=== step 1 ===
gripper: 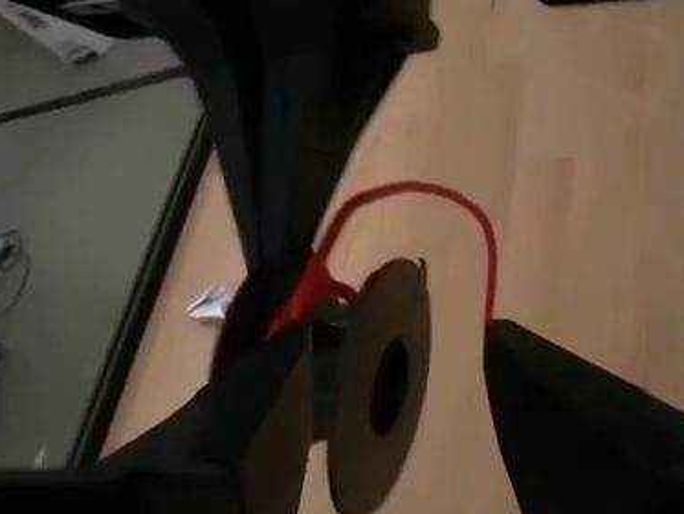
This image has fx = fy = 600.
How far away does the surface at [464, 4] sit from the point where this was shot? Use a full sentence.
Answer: Measured from the camera, the surface at [464, 4] is 55 cm away.
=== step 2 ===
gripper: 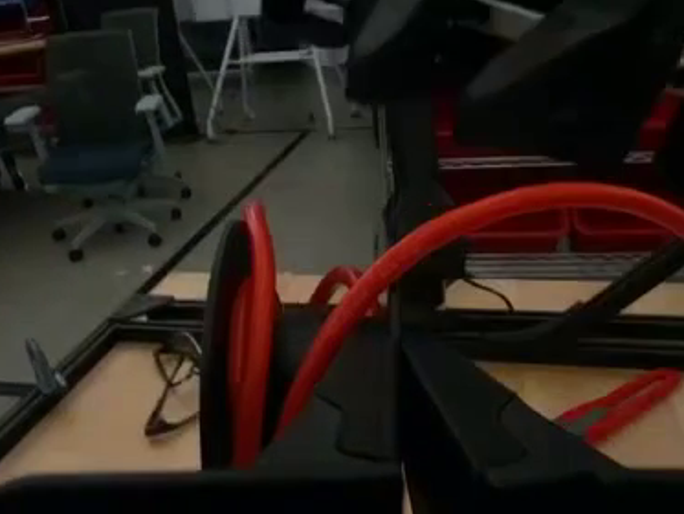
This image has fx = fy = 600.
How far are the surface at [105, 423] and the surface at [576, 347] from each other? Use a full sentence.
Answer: The direct distance between the surface at [105, 423] and the surface at [576, 347] works out to 47 cm.
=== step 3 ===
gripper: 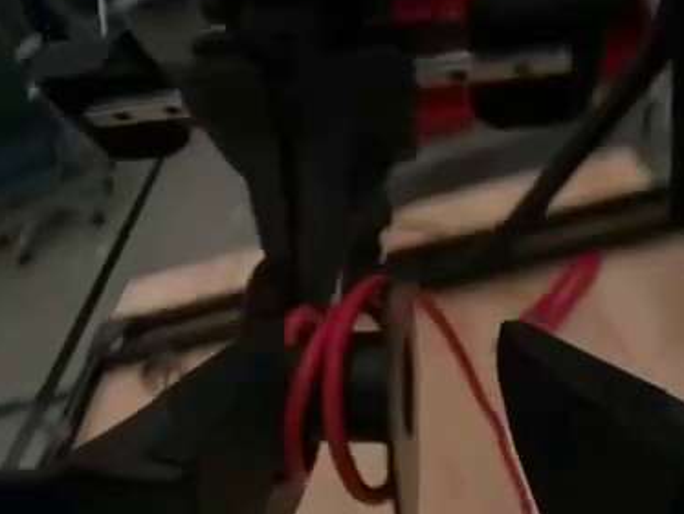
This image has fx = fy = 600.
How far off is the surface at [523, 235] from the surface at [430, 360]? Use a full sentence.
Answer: A string stretched from the surface at [430, 360] to the surface at [523, 235] would measure 19 cm.
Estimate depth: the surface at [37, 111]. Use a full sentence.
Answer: The picture puts the surface at [37, 111] at a depth of 297 cm.
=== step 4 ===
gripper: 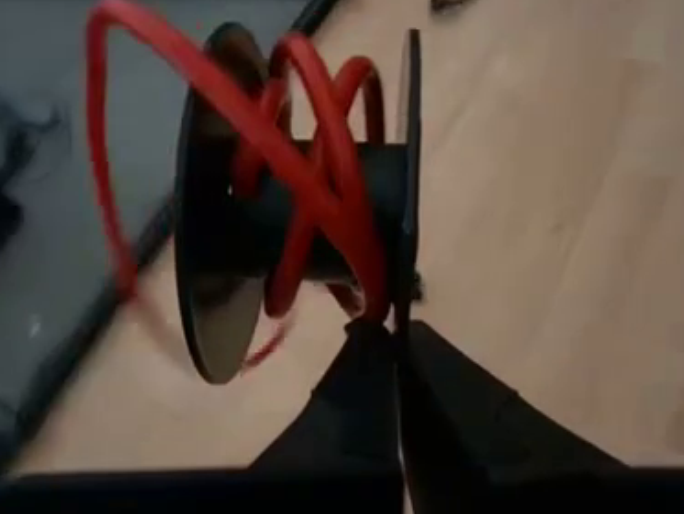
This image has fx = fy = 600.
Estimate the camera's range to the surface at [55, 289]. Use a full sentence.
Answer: As far as I can tell, the surface at [55, 289] is 181 cm from the camera.
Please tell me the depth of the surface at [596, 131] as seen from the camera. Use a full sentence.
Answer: The estimated depth of the surface at [596, 131] from the camera is 43 cm.
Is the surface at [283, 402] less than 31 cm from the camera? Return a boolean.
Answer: false
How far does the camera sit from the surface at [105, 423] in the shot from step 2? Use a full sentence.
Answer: In camera coordinates, the surface at [105, 423] in the shot from step 2 has a depth of 58 cm.
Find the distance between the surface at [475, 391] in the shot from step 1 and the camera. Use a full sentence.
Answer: The depth of the surface at [475, 391] in the shot from step 1 is 39 cm.
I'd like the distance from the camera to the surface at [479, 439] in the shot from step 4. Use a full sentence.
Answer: The surface at [479, 439] in the shot from step 4 lies at roughly 7 cm from the camera.
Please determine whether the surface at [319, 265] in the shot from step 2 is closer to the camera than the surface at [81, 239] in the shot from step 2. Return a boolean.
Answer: true
